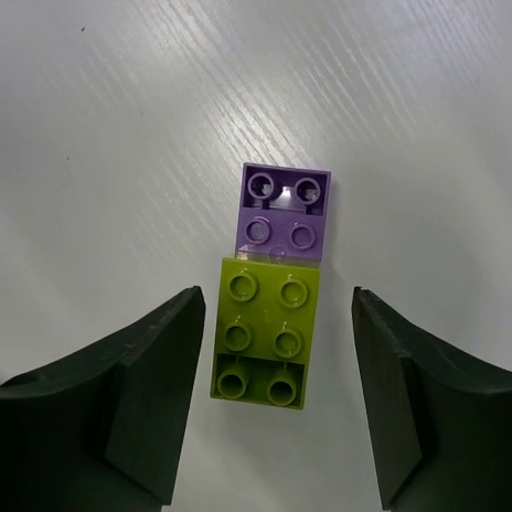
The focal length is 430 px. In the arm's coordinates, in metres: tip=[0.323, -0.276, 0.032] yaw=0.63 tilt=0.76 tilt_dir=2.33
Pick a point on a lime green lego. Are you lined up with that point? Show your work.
Lime green lego: pixel (266, 296)
Spot straight below the gripper: (277, 301)
Gap right in the image: about -0.001 m
Gap up in the image: about 0.005 m
Image right, in the arm's axes = (cos(yaw), sin(yaw)) = (cos(0.63), sin(0.63)) = (0.808, 0.589)
Image up, in the arm's axes = (-sin(yaw), cos(yaw)) = (-0.589, 0.808)
Move = gap right * image right + gap up * image up = -0.001 * (0.808, 0.589) + 0.005 * (-0.589, 0.808) = (-0.004, 0.003) m
New position = tip + move = (0.323, -0.276) + (-0.004, 0.003) = (0.319, -0.273) m
Distance to move = sqrt((-0.004)^2 + 0.003^2) = 0.005 m
Lined up (within 0.02 m)? 0.005 < 0.02, so yes
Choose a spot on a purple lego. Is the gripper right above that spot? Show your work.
Purple lego: pixel (284, 200)
Spot straight below the gripper: (277, 301)
Gap right in the image: about 0.000 m
Gap up in the image: about 0.034 m
Image right, in the arm's axes = (cos(yaw), sin(yaw)) = (cos(0.63), sin(0.63)) = (0.808, 0.589)
Image up, in the arm's axes = (-sin(yaw), cos(yaw)) = (-0.589, 0.808)
Move = gap right * image right + gap up * image up = 0.000 * (0.808, 0.589) + 0.034 * (-0.589, 0.808) = (-0.020, 0.027) m
New position = tip + move = (0.323, -0.276) + (-0.020, 0.027) = (0.303, -0.249) m
Distance to move = sqrt((-0.020)^2 + 0.027^2) = 0.034 m
Lined up (within 0.02 m)? 0.034 >= 0.02, so no
